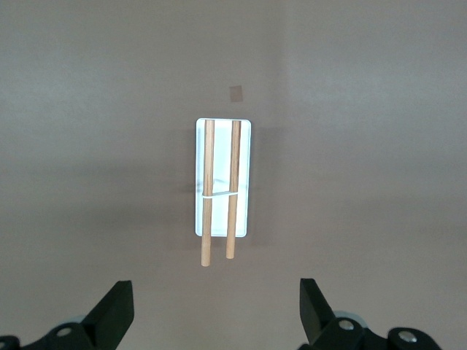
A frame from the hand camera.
(1) Left or right of the gripper: the dowel at (236, 124)?
Solution: Right
(2) Looking at this wrist-camera photo, should the end effector go up or down to be pointed right at the dowel at (236, 124)?
Solution: Up
